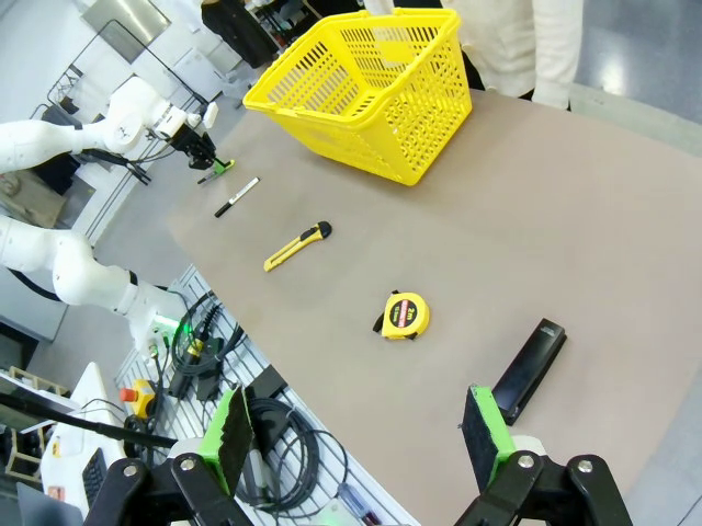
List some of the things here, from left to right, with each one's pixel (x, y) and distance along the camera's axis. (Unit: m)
- yellow utility knife: [320, 230], 0.670 m
- yellow plastic basket: [383, 95], 0.452 m
- yellow tape measure: [406, 316], 0.498 m

